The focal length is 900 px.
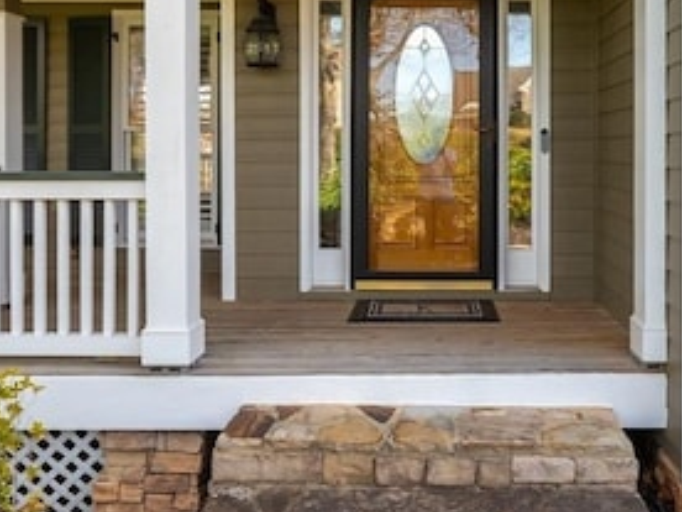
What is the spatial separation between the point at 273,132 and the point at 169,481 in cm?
247

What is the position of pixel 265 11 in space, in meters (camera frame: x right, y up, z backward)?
(-0.45, 1.50, -5.53)

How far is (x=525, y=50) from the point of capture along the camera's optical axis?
5.53 metres

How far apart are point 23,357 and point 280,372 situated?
3.80 feet

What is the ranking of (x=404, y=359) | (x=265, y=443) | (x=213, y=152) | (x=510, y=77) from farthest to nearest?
(x=213, y=152)
(x=510, y=77)
(x=404, y=359)
(x=265, y=443)

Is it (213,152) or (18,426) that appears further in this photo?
(213,152)

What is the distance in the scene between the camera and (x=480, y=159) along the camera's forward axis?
5.58m

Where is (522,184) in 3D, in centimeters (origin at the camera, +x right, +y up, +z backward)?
(114, 45, -558)

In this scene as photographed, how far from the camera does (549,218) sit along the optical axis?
5.54m

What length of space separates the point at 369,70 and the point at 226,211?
1258mm

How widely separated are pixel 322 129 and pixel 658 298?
261cm

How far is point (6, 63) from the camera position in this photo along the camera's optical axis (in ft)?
18.6

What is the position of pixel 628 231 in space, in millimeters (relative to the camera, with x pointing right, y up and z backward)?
(1504, 129, -4604)

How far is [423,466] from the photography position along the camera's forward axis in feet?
10.9

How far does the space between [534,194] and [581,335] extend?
133cm

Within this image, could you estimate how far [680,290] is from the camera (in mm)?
3495

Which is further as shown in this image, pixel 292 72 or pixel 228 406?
pixel 292 72

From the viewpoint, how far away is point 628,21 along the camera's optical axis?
14.7 ft

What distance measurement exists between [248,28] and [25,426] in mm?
2767

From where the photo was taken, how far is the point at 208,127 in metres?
6.71

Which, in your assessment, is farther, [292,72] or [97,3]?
[97,3]

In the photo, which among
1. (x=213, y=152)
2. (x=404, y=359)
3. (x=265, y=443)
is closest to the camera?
(x=265, y=443)

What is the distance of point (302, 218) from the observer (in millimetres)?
5687
